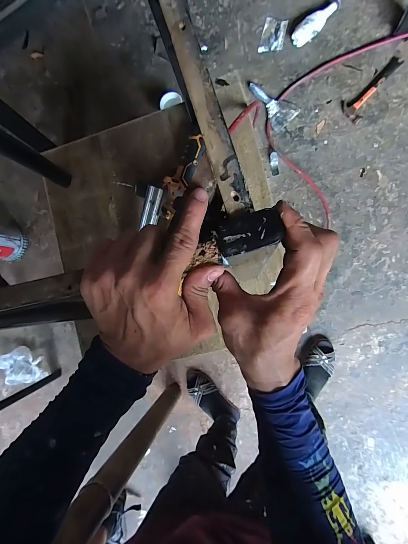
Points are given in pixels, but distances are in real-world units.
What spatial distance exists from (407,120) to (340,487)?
1.286 m

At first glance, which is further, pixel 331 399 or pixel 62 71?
pixel 62 71

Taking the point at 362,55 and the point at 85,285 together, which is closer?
the point at 85,285

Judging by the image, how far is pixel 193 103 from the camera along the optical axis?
23.4cm

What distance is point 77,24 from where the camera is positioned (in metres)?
1.334

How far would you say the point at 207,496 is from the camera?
60.0 cm

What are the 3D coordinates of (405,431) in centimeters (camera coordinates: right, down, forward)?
(75.7, 60.0, 103.5)

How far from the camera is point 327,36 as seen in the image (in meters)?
1.102

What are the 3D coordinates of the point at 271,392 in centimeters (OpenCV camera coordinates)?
(6.2, 10.9, 25.1)

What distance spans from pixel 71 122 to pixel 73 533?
4.793 ft

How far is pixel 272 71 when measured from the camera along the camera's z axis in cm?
113.7

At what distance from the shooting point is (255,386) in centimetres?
25.5

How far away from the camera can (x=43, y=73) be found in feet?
4.303

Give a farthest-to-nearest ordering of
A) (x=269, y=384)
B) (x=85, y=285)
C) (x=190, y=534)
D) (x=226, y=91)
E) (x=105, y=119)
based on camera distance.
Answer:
(x=105, y=119) → (x=226, y=91) → (x=190, y=534) → (x=269, y=384) → (x=85, y=285)

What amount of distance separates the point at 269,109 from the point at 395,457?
4.713 feet

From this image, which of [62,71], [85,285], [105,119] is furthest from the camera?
[62,71]

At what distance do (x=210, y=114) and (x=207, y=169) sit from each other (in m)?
0.046

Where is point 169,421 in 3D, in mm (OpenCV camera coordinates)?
(-147, 634, 1169)

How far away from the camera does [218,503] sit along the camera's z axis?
57.7cm

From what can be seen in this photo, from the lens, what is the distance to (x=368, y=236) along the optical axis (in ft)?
3.472

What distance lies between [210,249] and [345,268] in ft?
3.271

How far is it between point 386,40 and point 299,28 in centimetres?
33.6

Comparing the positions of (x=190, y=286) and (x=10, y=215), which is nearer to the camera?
(x=190, y=286)
